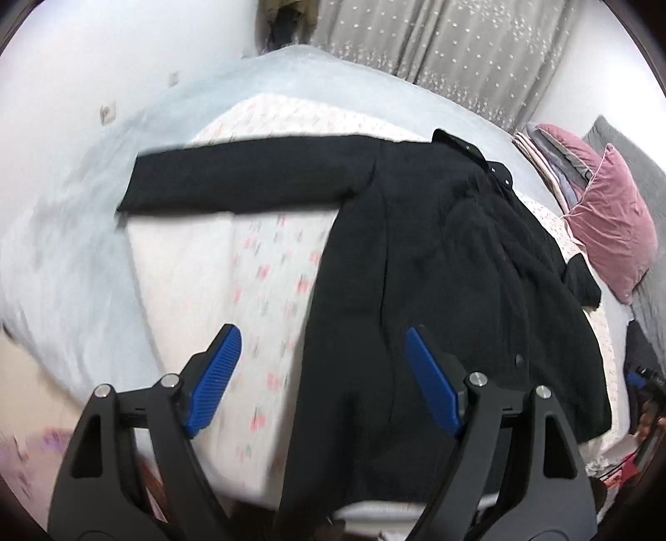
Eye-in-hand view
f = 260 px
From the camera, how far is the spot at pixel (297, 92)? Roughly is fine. approx. 60 centimeters
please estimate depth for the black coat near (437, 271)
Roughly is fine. approx. 29 centimeters
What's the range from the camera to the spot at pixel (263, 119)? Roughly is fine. approx. 45 centimeters
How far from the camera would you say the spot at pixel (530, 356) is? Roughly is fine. approx. 25 centimeters
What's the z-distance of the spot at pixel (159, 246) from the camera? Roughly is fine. approx. 25 centimeters
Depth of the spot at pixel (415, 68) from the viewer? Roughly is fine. approx. 162 centimeters
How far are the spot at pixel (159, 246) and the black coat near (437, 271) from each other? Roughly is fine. approx. 33 centimeters
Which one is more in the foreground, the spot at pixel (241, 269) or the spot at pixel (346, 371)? the spot at pixel (346, 371)
